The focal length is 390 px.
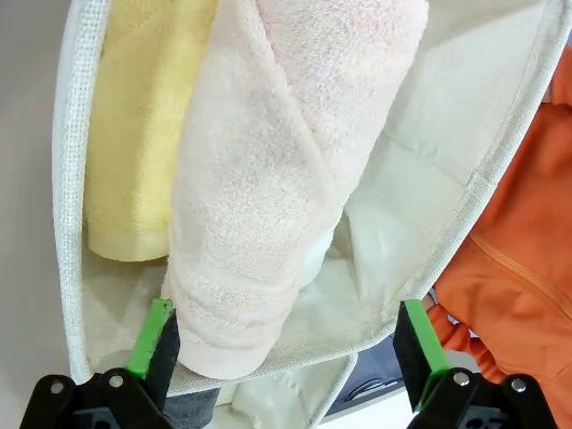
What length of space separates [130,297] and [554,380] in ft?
1.585

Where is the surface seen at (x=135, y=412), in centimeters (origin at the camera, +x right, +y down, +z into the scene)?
(-3.8, 4.9, 8.4)

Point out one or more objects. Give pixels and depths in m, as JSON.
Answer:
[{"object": "pale pink towel", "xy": [282, 153], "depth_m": 0.130}, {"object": "pale yellow towel", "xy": [141, 110], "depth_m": 0.162}]

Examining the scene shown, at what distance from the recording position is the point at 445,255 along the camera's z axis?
0.241 metres

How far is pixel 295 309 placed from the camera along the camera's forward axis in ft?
0.890

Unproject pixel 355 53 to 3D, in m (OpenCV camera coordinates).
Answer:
(0.021, -0.048, 0.110)

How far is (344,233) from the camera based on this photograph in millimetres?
304

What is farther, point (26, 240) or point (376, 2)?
point (26, 240)

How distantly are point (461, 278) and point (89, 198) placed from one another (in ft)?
1.529

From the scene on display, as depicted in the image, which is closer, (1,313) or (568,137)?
(1,313)

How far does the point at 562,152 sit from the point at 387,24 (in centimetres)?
41.4

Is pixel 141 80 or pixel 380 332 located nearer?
pixel 141 80

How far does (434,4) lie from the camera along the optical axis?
22.3 centimetres

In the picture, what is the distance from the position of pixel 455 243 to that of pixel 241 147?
0.168 m

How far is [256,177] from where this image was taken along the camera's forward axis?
0.136 metres

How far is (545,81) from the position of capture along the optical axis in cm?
17.8

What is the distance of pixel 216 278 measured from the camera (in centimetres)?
16.0

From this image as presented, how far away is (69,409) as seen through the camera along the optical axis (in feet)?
0.274
